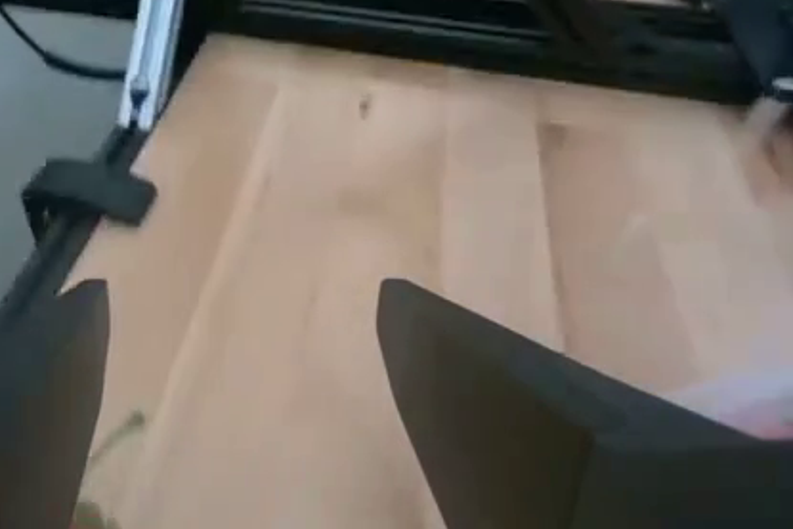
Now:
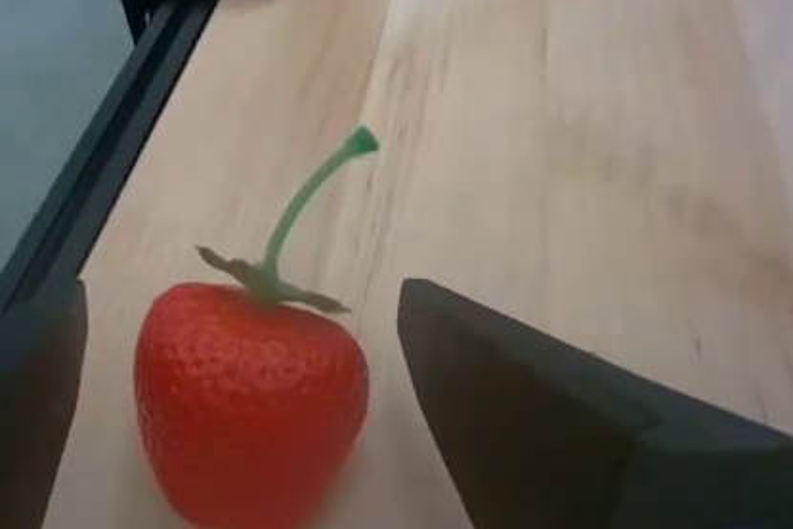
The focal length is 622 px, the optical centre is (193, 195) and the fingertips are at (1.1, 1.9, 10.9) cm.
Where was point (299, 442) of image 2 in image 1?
out of view
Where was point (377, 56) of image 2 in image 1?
[205, 286]
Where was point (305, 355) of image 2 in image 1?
out of view
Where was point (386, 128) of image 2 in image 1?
[203, 346]
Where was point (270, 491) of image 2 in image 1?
out of view
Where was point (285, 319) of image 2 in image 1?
out of view
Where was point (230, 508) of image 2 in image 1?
out of view
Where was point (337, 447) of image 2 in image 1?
out of view
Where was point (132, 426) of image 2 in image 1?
out of view
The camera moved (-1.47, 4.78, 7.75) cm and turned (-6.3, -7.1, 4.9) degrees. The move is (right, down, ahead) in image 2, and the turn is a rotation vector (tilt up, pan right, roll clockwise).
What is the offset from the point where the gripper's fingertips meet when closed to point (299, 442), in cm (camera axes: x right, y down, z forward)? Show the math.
In image 1: out of view, so can't triangulate
Estimated depth ≈ 9.3 cm
Right of the camera = (x - centre x) · depth / focal length = (299 - 193) · 9.3 / 622 = 1.6 cm
Down from the camera = (y - centre y) · depth / focal length = (442 - 195) · 9.3 / 622 = 3.7 cm
Offset = (right, down, depth) - fingertips = (1.6, 3.7, 9.3) - (1.1, 1.9, 10.9) = (0.5, 1.8, -1.6) cm
If I closed now, would that point be between the fingertips? maybe
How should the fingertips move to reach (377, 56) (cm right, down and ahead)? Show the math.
In image 1: (205, 286)
Lens distortion: small
Corrected for the turn = (205, 286) rotated by (6.3, 7.1, -4.9) degrees = (287, 213)
Disparity in y = 213 - 56 = 157 px
Pixels from centre = 213 - 195 = 18 px
Depth = (focal length · move down - pixels from centre · move ahead) / disparity = (622 · 4.78 - 18 · 7.75) / 157 = (2973.16 - 139.5) / 157 = 2833.66 / 157 = 18.0 cm
Right of the camera = (x - centre x) · depth / focal length = (377 - 193) · 18.0 / 622 = 5.3 cm
Down from the camera = (y - centre y) · depth / focal length = (56 - 195) · 18.0 / 622 = -4.0 cm
Offset = (right, down, depth) - fingertips = (5.3, -4.0, 18.0) - (1.1, 1.9, 10.9) = (4.2, -5.9, 7.1) cm
If I closed now, would that point be between the fingertips? no
